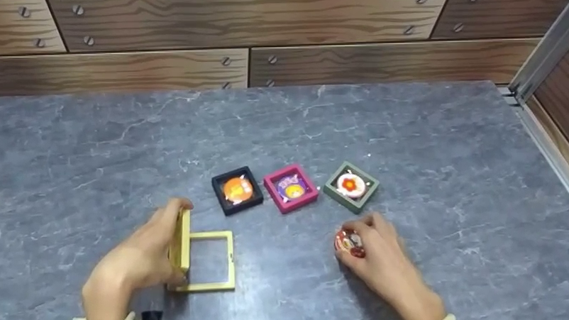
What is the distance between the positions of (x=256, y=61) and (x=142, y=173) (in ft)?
1.048

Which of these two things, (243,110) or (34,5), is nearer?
(34,5)

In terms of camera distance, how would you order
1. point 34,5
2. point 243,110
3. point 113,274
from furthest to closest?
1. point 243,110
2. point 34,5
3. point 113,274

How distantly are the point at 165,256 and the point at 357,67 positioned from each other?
1.845 feet

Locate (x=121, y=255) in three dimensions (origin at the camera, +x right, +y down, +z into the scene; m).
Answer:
(-0.183, 0.108, 0.416)

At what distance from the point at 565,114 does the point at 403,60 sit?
32.7 cm

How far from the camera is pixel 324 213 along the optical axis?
67.1 centimetres

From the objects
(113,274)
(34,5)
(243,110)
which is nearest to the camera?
(113,274)

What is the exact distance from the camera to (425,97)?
0.862 metres

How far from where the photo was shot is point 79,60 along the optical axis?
0.713 metres

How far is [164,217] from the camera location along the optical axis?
48.8cm

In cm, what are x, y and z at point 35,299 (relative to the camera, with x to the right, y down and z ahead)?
(-36.5, 20.7, 53.3)

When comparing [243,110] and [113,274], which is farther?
[243,110]

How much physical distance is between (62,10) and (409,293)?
0.690m

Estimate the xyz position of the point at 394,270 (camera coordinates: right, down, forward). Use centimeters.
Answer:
(13.5, 13.9, 52.2)

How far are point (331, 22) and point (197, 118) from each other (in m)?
0.318

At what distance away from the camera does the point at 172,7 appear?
649mm

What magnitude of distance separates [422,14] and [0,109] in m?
0.857

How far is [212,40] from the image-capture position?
72.0cm

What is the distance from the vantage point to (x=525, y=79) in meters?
0.906

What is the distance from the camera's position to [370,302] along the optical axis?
595 mm

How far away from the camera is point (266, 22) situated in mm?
708
